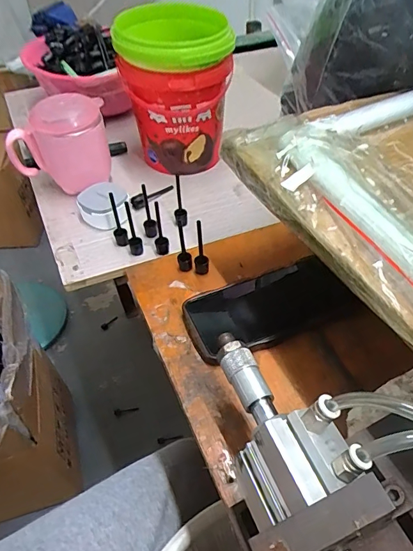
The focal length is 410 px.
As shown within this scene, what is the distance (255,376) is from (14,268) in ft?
5.159

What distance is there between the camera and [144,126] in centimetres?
56.4

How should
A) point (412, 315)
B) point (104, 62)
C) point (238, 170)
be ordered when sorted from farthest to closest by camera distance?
1. point (104, 62)
2. point (238, 170)
3. point (412, 315)

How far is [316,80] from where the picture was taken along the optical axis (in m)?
0.474

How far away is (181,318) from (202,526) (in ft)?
0.766

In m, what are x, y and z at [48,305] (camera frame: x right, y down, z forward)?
(-0.488, 0.102, 1.333)

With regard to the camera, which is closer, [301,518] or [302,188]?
[301,518]

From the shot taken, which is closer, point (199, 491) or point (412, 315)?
point (412, 315)

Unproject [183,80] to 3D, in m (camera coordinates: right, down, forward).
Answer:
(-0.022, -0.204, 0.485)

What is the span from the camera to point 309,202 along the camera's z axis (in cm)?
30.0

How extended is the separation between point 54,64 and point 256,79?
0.346 metres

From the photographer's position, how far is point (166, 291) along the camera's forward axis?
0.432 m

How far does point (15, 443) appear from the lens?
70.7 cm

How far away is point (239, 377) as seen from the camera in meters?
0.274

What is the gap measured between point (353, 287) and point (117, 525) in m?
0.351

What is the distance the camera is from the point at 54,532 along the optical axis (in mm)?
396

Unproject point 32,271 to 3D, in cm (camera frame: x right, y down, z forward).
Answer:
(-66.3, -0.3, 166.3)

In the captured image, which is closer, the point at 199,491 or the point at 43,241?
the point at 199,491

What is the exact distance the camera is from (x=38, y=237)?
1584 mm

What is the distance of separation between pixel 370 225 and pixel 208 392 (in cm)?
18.5

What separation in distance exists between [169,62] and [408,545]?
18.71 inches

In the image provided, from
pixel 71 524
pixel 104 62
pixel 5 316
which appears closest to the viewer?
pixel 71 524

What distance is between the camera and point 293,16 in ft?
2.235
